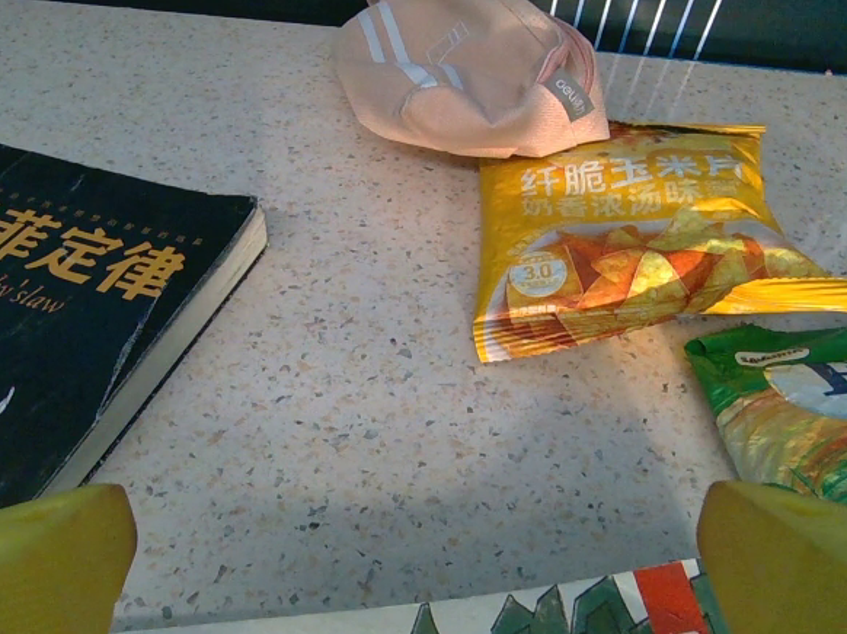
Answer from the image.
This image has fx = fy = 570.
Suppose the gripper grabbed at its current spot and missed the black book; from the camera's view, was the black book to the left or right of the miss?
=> Left
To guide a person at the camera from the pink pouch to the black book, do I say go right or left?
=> Left
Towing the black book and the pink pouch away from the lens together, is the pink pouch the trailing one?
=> No
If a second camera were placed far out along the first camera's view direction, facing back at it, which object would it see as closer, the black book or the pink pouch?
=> The pink pouch
